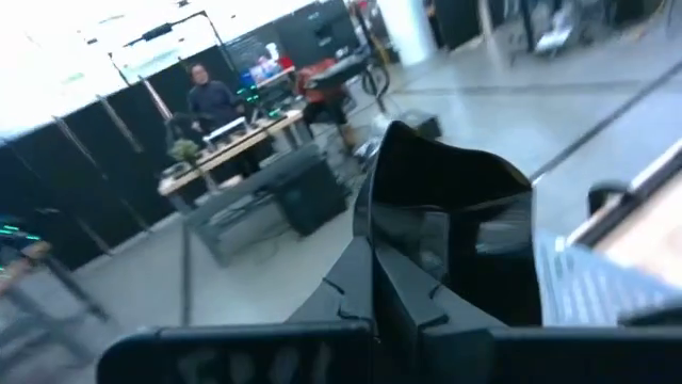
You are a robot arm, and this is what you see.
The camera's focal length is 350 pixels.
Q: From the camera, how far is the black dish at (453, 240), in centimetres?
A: 15 cm
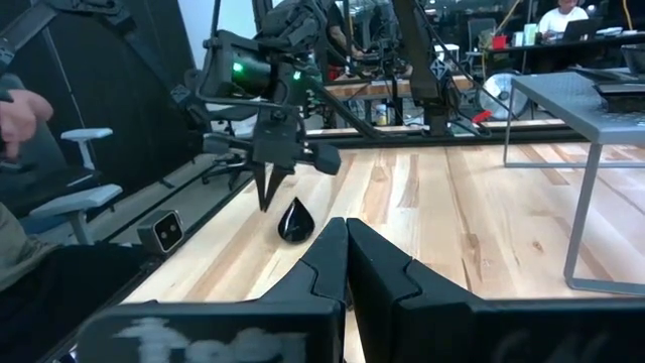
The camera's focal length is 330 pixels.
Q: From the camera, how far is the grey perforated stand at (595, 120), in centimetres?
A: 27 cm
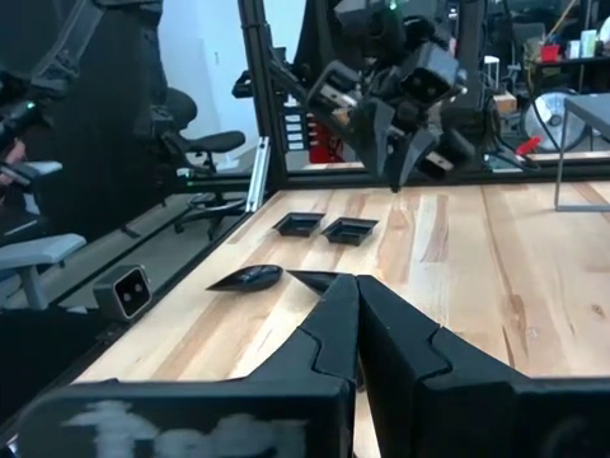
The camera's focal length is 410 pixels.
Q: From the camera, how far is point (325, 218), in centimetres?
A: 66 cm
